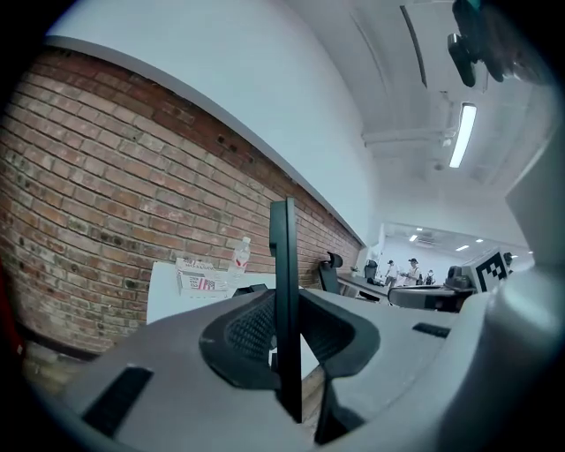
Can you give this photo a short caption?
Gripper view of a brick-walled workspace

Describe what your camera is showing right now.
A wide, fisheye view shows dark gripper fingers in front of a brick wall, with a clear bottle and a printed box or paper on a white surface, and people farther back in a bright room.

I'd like to know which is nearer the camera: the spot at (353, 184) or the spot at (284, 264).
the spot at (284, 264)

Depth to the spot at (357, 216), please. (in metres)
roughly 1.77 meters

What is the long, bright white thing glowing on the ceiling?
It is a ceiling light.

I want to know how far the spot at (312, 215) is from the camera. (in metres)
roughly 1.20 meters

